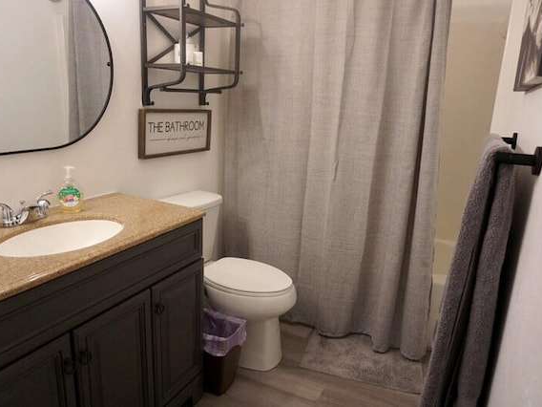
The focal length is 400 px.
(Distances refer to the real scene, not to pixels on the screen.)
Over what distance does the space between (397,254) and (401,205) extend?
274mm

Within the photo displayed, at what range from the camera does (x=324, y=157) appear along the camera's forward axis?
2.30 m

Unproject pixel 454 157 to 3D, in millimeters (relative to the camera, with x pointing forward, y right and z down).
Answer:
(2859, 1318, -332)

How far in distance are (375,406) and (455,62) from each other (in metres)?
2.23

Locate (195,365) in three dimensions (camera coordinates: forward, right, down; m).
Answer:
(1.84, -0.35, 0.74)

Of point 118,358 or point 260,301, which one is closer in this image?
point 118,358

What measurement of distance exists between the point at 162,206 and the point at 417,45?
1.47 metres

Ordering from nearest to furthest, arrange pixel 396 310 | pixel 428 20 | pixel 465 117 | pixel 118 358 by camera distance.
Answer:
1. pixel 118 358
2. pixel 428 20
3. pixel 396 310
4. pixel 465 117

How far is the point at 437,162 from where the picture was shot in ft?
6.71

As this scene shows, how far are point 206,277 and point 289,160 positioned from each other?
2.75 feet

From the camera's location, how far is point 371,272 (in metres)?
2.37

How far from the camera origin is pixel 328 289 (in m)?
2.43

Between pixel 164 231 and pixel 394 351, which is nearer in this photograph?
pixel 164 231

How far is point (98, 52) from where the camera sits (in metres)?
1.72

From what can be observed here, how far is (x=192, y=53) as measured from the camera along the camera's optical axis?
1.95 meters

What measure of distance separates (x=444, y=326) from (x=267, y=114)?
182 centimetres

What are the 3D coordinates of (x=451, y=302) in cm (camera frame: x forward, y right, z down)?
(81, 37, 20)

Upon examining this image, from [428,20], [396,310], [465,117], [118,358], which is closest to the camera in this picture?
[118,358]

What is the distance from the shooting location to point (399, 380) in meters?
2.12

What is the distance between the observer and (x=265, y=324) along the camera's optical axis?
84.1 inches

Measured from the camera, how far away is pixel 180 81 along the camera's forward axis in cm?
186

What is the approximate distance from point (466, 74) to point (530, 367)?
2.62m

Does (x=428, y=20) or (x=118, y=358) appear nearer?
(x=118, y=358)
